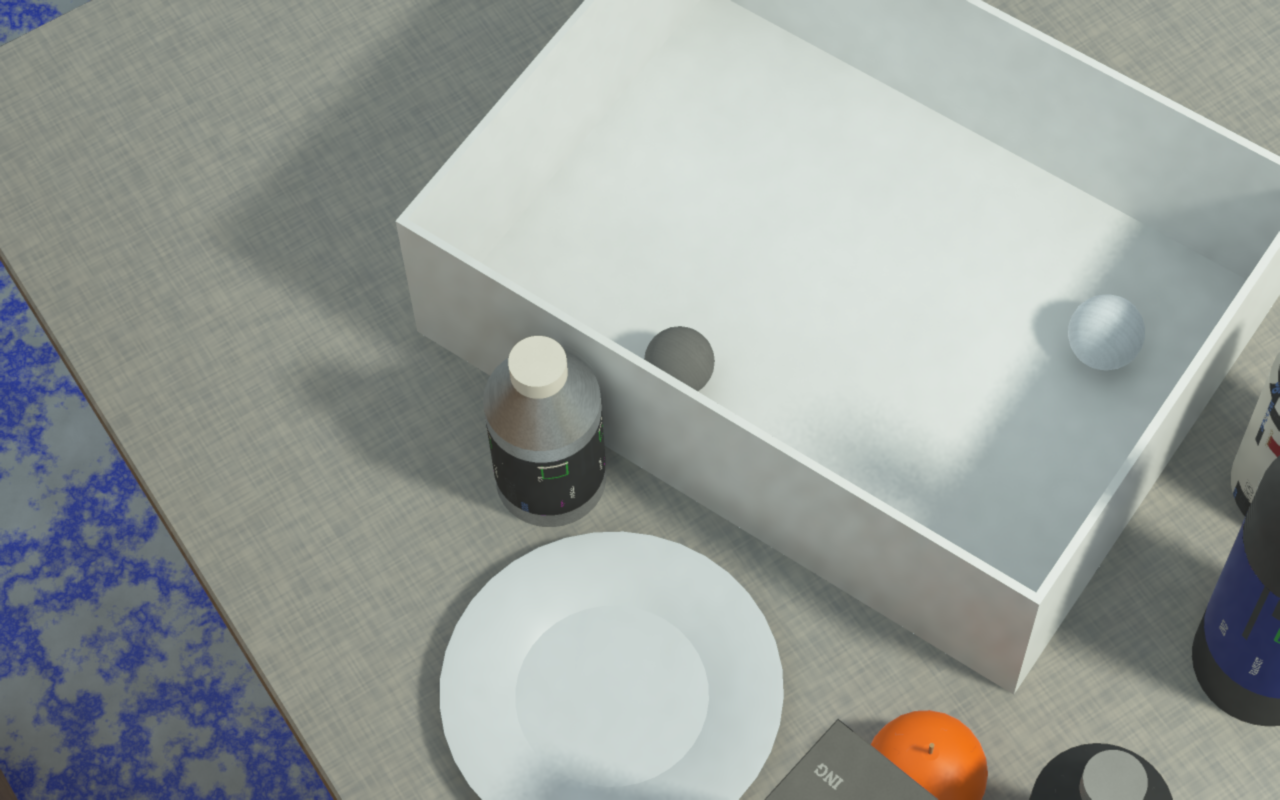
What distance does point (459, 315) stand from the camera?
4.728 ft

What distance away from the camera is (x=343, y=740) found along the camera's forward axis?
4.529 ft

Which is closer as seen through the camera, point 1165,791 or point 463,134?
point 1165,791

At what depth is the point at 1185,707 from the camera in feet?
4.524

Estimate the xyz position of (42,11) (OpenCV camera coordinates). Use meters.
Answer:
(-0.592, -0.385, 2.564)

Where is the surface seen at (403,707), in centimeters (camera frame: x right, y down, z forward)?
(-12.7, 16.5, 138.9)

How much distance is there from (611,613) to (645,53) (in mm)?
364

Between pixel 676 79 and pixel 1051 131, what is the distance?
23.2cm

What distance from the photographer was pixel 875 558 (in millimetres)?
1355

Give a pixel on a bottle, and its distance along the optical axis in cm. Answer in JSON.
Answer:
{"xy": [545, 433], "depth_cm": 135.0}

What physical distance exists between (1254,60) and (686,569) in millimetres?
488

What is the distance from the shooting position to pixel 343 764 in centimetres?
137.4

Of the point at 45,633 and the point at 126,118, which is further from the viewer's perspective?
the point at 45,633

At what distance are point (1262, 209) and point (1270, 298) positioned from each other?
5.7 cm

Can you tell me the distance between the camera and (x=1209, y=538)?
142.5 centimetres

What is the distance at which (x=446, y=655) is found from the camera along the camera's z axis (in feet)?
4.550

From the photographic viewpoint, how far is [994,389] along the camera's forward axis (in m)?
1.469

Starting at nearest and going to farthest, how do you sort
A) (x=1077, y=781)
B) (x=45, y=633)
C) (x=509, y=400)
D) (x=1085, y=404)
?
(x=1077, y=781)
(x=509, y=400)
(x=1085, y=404)
(x=45, y=633)
